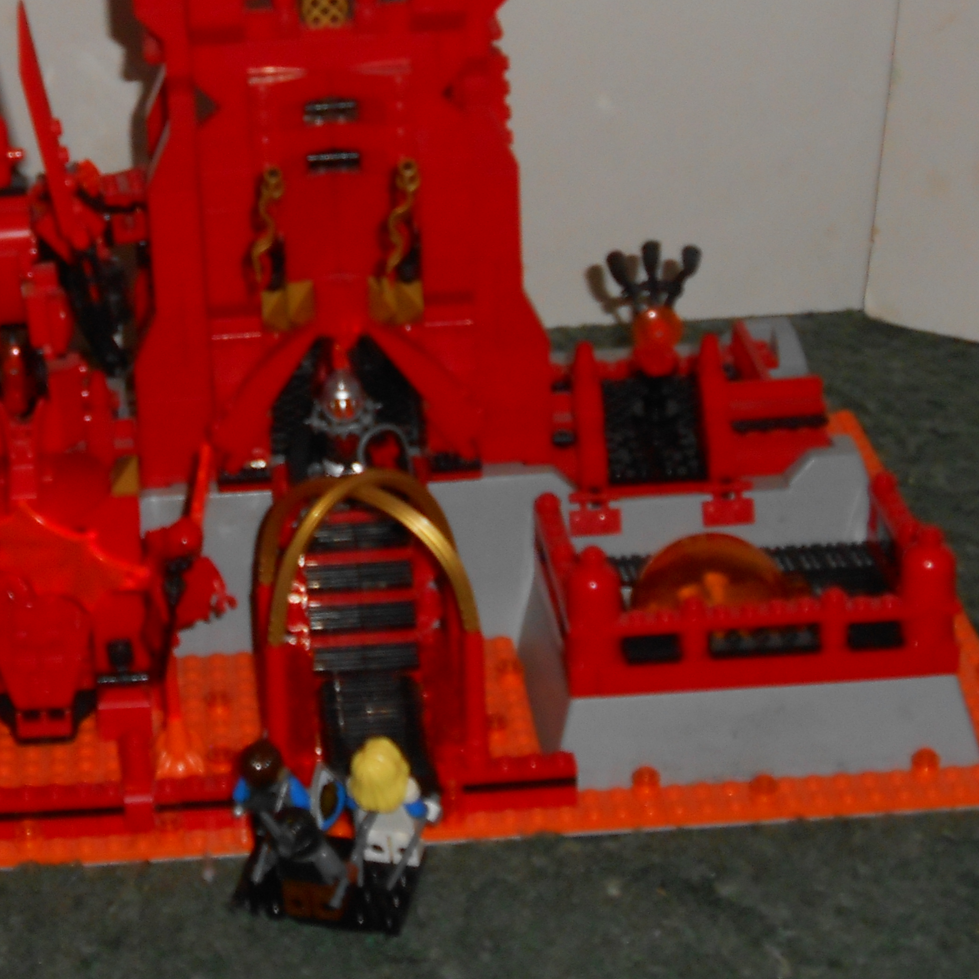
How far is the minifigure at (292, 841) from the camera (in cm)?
95.9
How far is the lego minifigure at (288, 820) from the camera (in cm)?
95.9
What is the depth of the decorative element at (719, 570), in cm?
103.6
